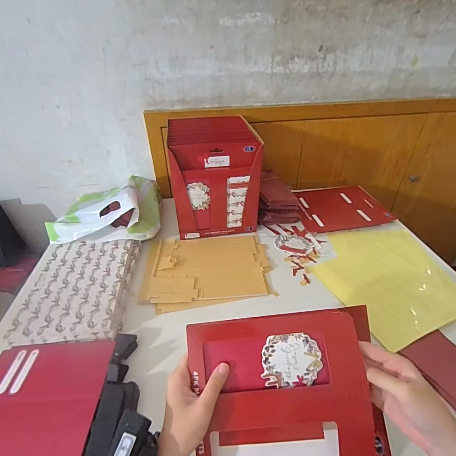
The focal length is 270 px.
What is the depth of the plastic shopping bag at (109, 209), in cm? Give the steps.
Opposite edges: (44, 223), (160, 219)
Physical size ~ 29.6 cm
Size in the image = sqrt((160 - 44)**2 + (223 - 219)**2) = 116 px
Distance from the camera = focal length * physical size / size in the image = 270 * 29.6 / 116 = 68.9 cm
